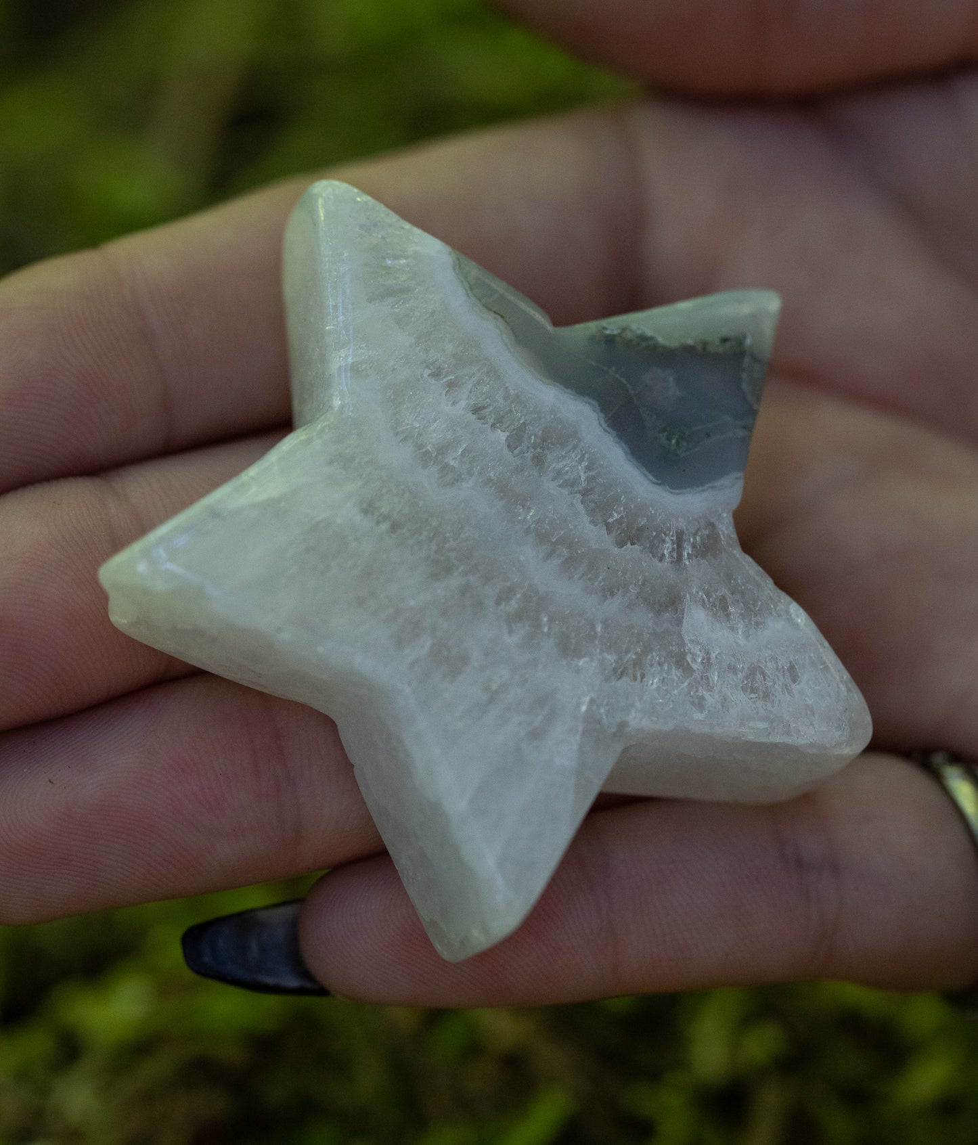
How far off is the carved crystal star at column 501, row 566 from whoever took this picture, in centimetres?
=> Roughly 12.9 centimetres.
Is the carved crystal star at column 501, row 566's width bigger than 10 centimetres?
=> No.
